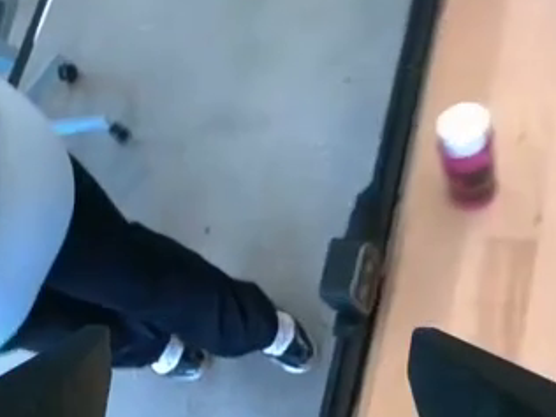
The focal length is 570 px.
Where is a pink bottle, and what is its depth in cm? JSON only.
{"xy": [467, 118], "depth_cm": 34.5}
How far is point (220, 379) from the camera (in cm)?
138.7
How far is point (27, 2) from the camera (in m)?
2.290
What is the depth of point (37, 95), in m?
1.998
